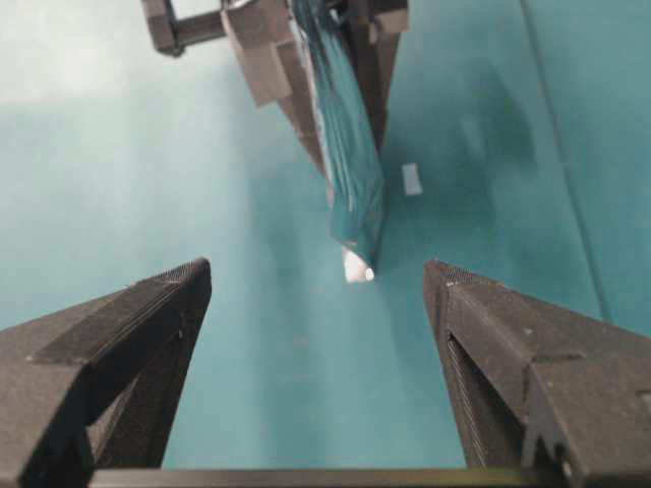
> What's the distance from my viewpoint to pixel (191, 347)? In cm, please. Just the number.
14.4
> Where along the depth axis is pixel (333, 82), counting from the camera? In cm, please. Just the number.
24.8
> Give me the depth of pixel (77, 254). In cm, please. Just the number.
37.2
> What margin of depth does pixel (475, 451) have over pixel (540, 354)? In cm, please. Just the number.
2.6
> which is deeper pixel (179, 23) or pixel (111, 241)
pixel (111, 241)
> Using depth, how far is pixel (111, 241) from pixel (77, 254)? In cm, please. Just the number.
2.0
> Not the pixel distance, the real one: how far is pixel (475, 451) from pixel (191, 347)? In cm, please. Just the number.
6.3
